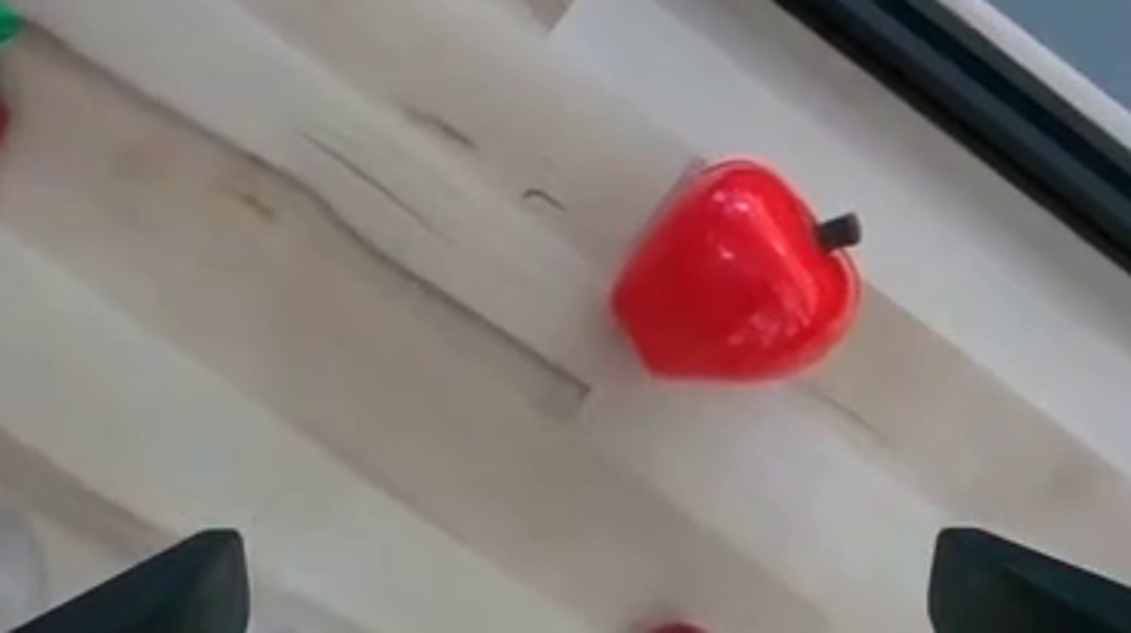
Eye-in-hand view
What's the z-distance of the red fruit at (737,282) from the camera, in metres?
0.247
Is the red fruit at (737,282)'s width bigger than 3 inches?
No
